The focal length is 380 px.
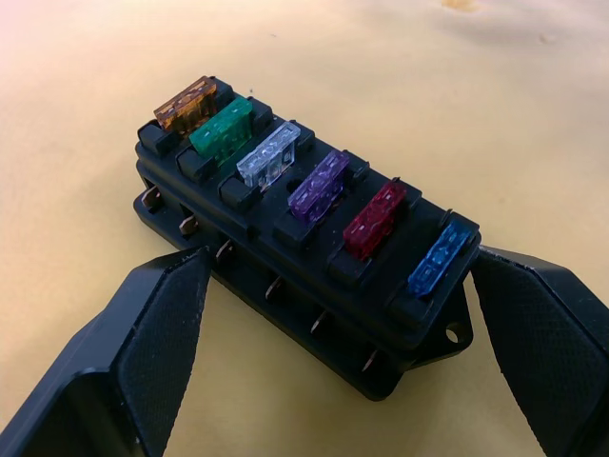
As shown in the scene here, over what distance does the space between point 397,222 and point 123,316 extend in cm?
6.7

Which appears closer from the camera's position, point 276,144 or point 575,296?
point 575,296

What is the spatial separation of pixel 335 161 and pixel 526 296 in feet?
0.181

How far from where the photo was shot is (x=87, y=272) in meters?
0.117

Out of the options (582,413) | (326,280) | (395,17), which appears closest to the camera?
(582,413)

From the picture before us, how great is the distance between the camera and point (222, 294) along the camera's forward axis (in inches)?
4.60

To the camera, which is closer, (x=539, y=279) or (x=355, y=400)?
(x=539, y=279)

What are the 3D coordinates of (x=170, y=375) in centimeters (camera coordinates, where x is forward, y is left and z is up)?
(7.3, 2.6, -2.9)

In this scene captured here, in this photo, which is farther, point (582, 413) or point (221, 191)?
point (221, 191)

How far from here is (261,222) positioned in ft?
0.323

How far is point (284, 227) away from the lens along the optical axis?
93 mm

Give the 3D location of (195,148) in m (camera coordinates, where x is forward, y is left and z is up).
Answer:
(0.104, 0.030, 0.023)

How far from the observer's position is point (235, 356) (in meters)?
0.106

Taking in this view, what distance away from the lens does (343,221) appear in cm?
9.8

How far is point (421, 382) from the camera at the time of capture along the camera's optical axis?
4.03 inches

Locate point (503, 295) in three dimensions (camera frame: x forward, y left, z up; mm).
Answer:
(87, -47, -15)

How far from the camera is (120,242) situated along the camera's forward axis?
124mm

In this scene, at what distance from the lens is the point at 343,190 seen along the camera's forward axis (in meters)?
0.104

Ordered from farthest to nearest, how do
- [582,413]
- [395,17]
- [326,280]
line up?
[395,17], [326,280], [582,413]

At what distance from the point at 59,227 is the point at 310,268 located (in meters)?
0.090

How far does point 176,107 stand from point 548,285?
10.5 cm

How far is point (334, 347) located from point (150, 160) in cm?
7.4
